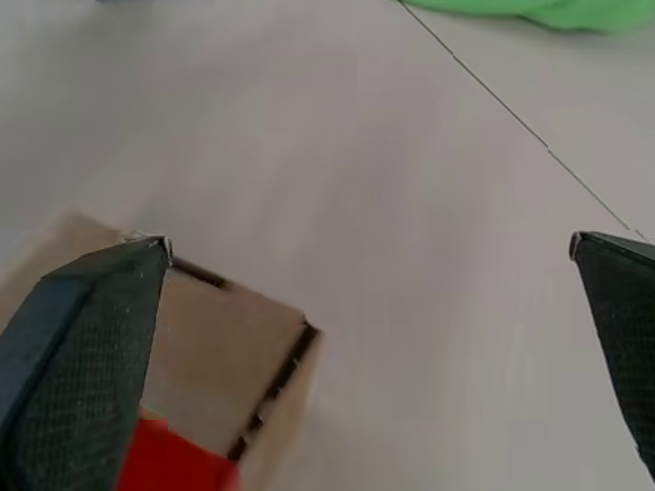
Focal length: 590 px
From this vantage point, how far off is point (x=143, y=200) (m)?
Answer:
0.283 m
From this vantage point, how far off is point (x=428, y=436) (m)?
Answer:
0.222 m
From this vantage point, how far off is point (x=391, y=22) (m)?
Answer:
0.396 m
From this vantage point, how far off is point (x=294, y=146) (m)?
Answer:
0.315 m
From this vantage point, how far off is point (x=566, y=0) (m)?
Answer:
0.395 m
From this vantage point, how far off is point (x=205, y=183) (m)?
Answer:
0.294 m
Please verify whether the lens is less than 0.7 m from point (x=456, y=209).
Answer:
Yes
